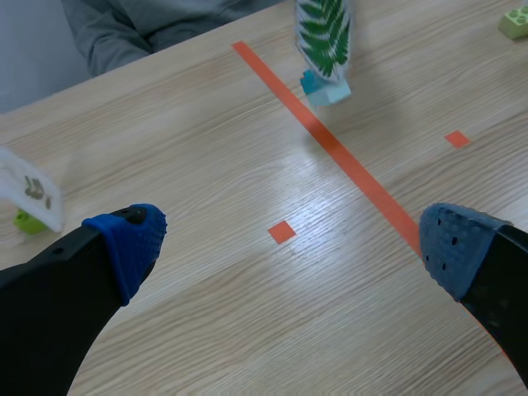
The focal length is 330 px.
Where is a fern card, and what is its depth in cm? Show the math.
Pixel: (325, 21)
Opposite edges: (296, 41), (351, 41)
Span in pixels = 351 - 296 = 55 px
Actual span: about 5.1 cm
Distance = focal length * actual span / span in pixels = 330 * 5.1 / 55 = 30.6 cm
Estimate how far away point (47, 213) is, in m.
0.327
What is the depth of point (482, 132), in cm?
33.0
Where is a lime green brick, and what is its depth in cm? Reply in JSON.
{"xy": [26, 223], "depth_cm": 33.3}
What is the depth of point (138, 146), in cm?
39.2
